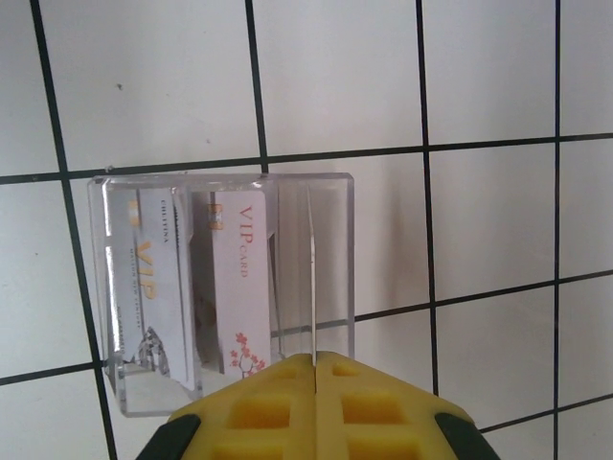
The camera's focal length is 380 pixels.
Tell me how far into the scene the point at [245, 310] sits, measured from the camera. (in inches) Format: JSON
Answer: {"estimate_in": 6.5}
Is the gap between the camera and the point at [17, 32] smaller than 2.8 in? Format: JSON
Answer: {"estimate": false}
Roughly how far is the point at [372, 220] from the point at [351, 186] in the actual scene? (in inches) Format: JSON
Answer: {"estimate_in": 1.0}
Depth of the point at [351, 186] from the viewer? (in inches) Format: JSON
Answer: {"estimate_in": 8.8}
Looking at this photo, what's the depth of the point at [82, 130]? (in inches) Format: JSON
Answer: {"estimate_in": 7.3}
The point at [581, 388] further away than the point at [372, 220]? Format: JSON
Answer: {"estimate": true}
